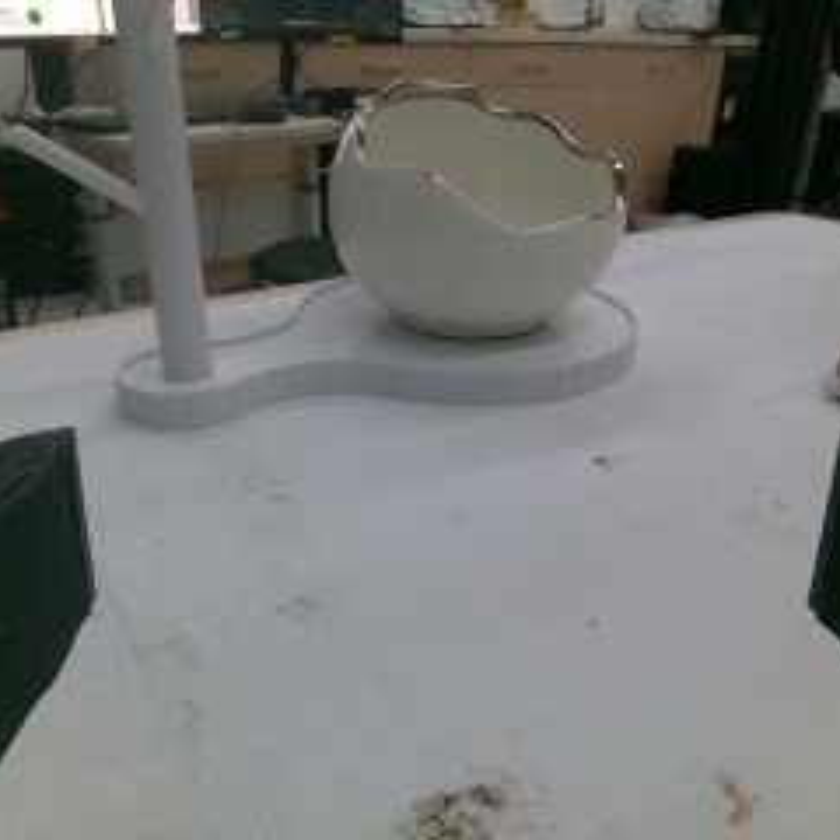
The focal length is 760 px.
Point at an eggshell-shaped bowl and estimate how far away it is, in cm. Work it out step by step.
Position in the image: (505, 253)
Opposite edges: (336, 161), (597, 273)
Size in the image = sqrt((597 - 336)^2 + (273 - 161)^2) = 284 px
Real size ≈ 12.2 cm
Depth = focal length * real size / size in the image = 760 * 12.2 / 284 = 32.6 cm
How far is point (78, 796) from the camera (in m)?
0.150
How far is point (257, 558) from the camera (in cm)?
22.2
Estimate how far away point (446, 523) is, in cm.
23.8
